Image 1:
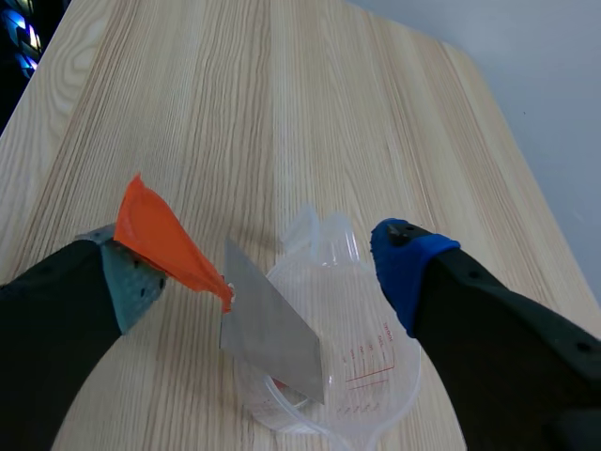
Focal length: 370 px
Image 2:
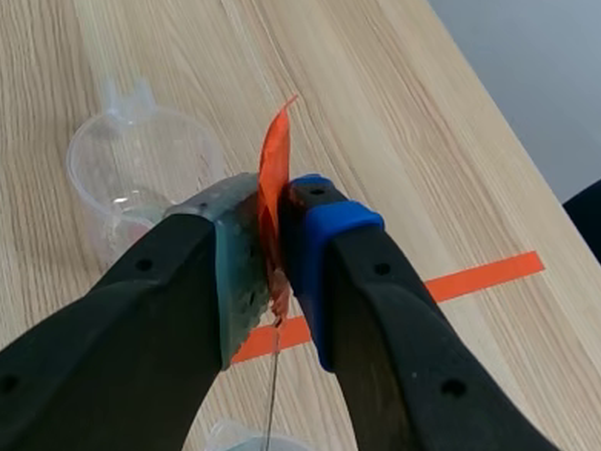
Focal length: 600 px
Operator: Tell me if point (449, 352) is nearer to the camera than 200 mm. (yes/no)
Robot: Yes.
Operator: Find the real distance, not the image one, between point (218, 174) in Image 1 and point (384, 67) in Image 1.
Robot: 334 mm.
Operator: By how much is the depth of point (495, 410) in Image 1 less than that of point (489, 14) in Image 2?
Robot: 873 mm.
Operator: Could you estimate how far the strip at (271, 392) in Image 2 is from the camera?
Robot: 407 mm.
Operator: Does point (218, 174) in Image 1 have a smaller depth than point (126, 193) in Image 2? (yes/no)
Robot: Yes.
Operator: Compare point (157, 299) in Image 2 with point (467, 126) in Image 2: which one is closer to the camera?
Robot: Point (157, 299) in Image 2.
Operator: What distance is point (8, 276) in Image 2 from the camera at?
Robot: 410 mm.
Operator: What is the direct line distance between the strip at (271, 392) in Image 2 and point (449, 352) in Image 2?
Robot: 351 mm.
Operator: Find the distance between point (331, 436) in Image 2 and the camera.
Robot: 409 mm.
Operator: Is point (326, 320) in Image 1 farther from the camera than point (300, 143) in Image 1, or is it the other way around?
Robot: Point (300, 143) in Image 1.
